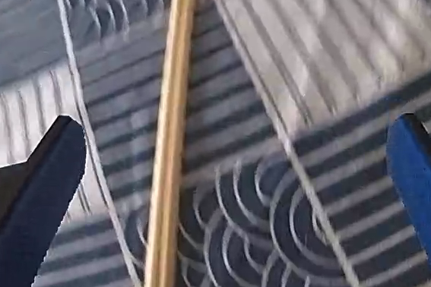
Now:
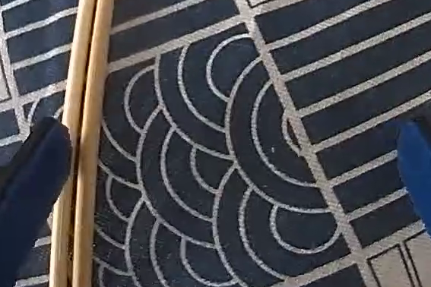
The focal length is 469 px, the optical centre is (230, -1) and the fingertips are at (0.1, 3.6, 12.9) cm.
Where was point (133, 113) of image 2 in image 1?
[201, 216]
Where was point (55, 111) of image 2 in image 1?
[143, 214]
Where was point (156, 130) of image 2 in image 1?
[218, 227]
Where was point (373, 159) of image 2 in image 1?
[382, 240]
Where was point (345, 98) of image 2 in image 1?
[362, 198]
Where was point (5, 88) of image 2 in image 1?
[102, 198]
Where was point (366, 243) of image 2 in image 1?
out of view
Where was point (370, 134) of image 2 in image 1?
[381, 225]
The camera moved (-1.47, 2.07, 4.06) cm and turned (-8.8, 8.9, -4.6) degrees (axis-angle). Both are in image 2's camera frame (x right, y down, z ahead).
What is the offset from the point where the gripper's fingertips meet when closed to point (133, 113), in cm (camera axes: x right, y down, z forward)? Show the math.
Match in image 1: (201, 216)
Lens distortion: too large to triangulate
Estimated depth ≈ 12.4 cm
Right of the camera ≈ -2.7 cm
Down from the camera ≈ 3.1 cm
Offset = (right, down, depth) - fingertips = (-2.7, 3.1, 12.4) - (0.1, 3.6, 12.9) = (-2.8, -0.5, -0.5) cm
Would closing now pinch that exact spot? maybe
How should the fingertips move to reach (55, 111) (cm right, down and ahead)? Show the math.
Match in image 1: (143, 214)
Lens distortion: too large to triangulate
Estimated depth ≈ 12.5 cm
Right of the camera ≈ -5.0 cm
Down from the camera ≈ 3.2 cm
Offset = (right, down, depth) - fingertips = (-5.0, 3.2, 12.5) - (0.1, 3.6, 12.9) = (-5.1, -0.4, -0.4) cm
Would closing now pinch that exact spot? no
